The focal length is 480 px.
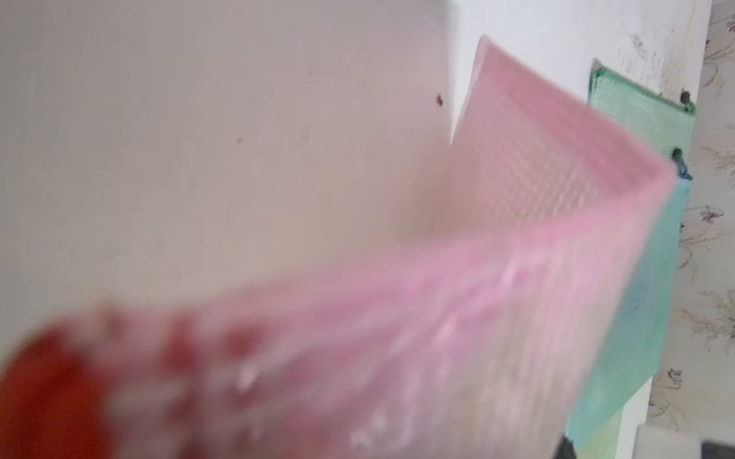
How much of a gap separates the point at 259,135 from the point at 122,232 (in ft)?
0.15

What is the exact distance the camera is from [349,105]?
0.553ft

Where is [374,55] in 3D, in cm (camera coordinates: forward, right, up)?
(17.4, 0.2, 5.6)

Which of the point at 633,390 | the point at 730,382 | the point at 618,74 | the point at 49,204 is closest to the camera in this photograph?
the point at 49,204

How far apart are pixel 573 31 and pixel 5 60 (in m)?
0.28

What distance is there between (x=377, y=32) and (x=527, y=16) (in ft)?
0.36

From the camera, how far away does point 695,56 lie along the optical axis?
591mm

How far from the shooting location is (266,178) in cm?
14.8

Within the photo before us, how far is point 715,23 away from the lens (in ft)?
2.29

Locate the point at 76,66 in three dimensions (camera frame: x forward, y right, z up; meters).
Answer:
(0.107, -0.063, 0.033)

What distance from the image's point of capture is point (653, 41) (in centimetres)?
43.7

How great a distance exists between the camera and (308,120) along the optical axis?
0.514 ft

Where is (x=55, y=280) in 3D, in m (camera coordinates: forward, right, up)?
(0.109, -0.072, -0.011)

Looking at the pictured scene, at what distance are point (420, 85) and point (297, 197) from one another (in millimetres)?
70

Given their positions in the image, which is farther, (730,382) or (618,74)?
(730,382)

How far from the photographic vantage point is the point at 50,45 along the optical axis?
10.3 cm

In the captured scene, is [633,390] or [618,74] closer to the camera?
[618,74]

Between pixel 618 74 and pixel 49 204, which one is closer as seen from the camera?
pixel 49 204

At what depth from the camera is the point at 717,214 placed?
2.229 feet

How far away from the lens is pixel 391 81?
0.18 metres

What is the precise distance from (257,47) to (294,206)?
4.5 cm

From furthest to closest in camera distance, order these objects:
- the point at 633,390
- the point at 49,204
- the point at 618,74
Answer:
the point at 633,390 → the point at 618,74 → the point at 49,204
